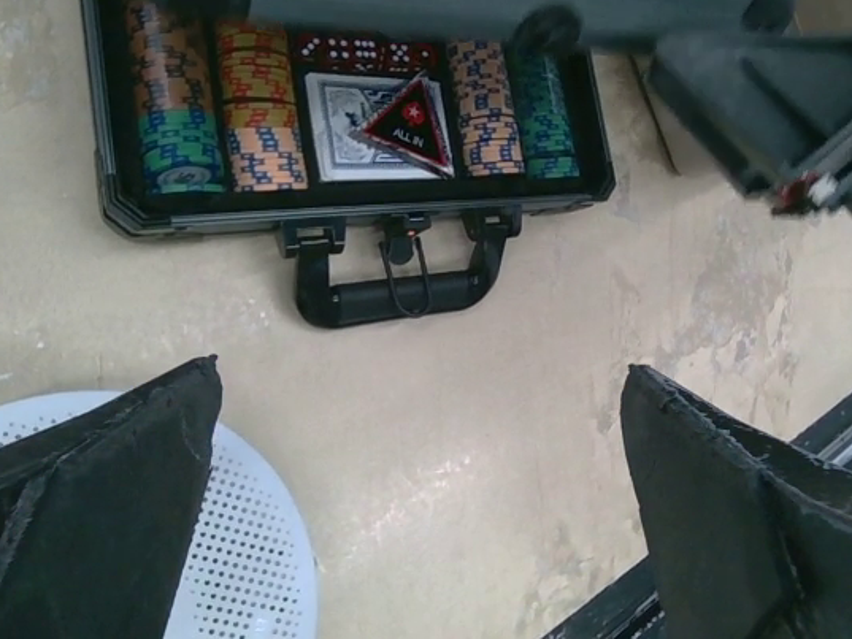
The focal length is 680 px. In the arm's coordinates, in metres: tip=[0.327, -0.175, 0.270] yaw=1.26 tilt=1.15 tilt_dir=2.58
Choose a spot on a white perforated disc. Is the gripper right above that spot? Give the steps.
White perforated disc: pixel (248, 579)
Where the gripper would land: (213, 408)
Error right in the picture ≈ 0.011 m
Error up in the picture ≈ -0.075 m
Picture right, in the arm's axes = (cos(yaw), sin(yaw)) = (cos(1.26), sin(1.26)) = (0.306, 0.952)
Picture up, in the arm's axes = (-sin(yaw), cos(yaw)) = (-0.952, 0.306)
Move = error right * picture right + error up * picture up = 0.011 * (0.306, 0.952) + (-0.075) * (-0.952, 0.306) = (0.075, -0.012) m
New position = tip + move = (0.327, -0.175) + (0.075, -0.012) = (0.402, -0.187) m
Length of the move = sqrt(0.075^2 + (-0.012)^2) = 0.076 m
Lined up (within 0.02 m)? 0.076 >= 0.02, so no
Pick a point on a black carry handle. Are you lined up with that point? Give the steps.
Black carry handle: pixel (389, 298)
Where the gripper would land: (213, 408)
Error right in the picture ≈ 0.092 m
Error up in the picture ≈ 0.065 m
Picture right, in the arm's axes = (cos(yaw), sin(yaw)) = (cos(1.26), sin(1.26)) = (0.306, 0.952)
Picture up, in the arm's axes = (-sin(yaw), cos(yaw)) = (-0.952, 0.306)
Move = error right * picture right + error up * picture up = 0.092 * (0.306, 0.952) + 0.065 * (-0.952, 0.306) = (-0.034, 0.107) m
New position = tip + move = (0.327, -0.175) + (-0.034, 0.107) = (0.293, -0.068) m
Length of the move = sqrt((-0.034)^2 + 0.107^2) = 0.112 m
Lined up (within 0.02 m)? 0.112 >= 0.02, so no
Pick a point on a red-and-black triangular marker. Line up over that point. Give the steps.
Red-and-black triangular marker: pixel (403, 130)
Where the gripper would land: (213, 408)
Error right in the picture ≈ 0.088 m
Error up in the picture ≈ 0.164 m
Picture right, in the arm's axes = (cos(yaw), sin(yaw)) = (cos(1.26), sin(1.26)) = (0.306, 0.952)
Picture up, in the arm's axes = (-sin(yaw), cos(yaw)) = (-0.952, 0.306)
Move = error right * picture right + error up * picture up = 0.088 * (0.306, 0.952) + 0.164 * (-0.952, 0.306) = (-0.129, 0.134) m
New position = tip + move = (0.327, -0.175) + (-0.129, 0.134) = (0.198, -0.041) m
Length of the move = sqrt((-0.129)^2 + 0.134^2) = 0.186 m
Already lined up (within 0.02 m)? 0.186 >= 0.02, so no
